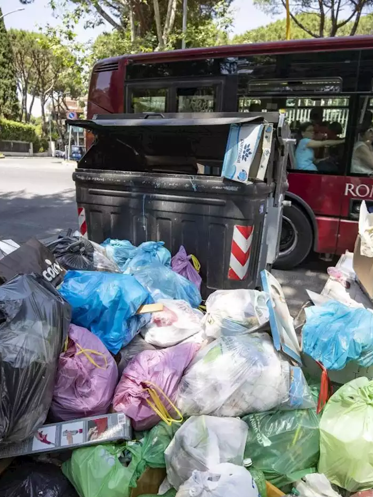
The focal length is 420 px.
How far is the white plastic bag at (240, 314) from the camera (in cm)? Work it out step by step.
Edge pixels: (205, 314), (269, 314)
True size ~ 37.1 cm
Size in pixels = 269 - 205 = 64 px
Depth = focal length * true size / size in pixels = 420 * 37.1 / 64 = 243.5 cm
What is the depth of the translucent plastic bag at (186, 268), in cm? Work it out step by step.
Edge pixels: (171, 258), (201, 281)
True size ~ 30.1 cm
Size in pixels = sqrt((201 - 171)**2 + (281 - 258)**2) = 38 px
Depth = focal length * true size / size in pixels = 420 * 30.1 / 38 = 332.7 cm
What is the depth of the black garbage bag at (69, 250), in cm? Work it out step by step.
Edge pixels: (46, 246), (93, 246)
True size ~ 32.7 cm
Size in pixels = 93 - 46 = 47 px
Depth = focal length * true size / size in pixels = 420 * 32.7 / 47 = 292.2 cm
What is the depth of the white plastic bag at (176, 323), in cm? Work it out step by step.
Edge pixels: (142, 330), (202, 329)
True size ~ 35.4 cm
Size in pixels = sqrt((202 - 142)**2 + (330 - 329)**2) = 60 px
Depth = focal length * true size / size in pixels = 420 * 35.4 / 60 = 247.8 cm
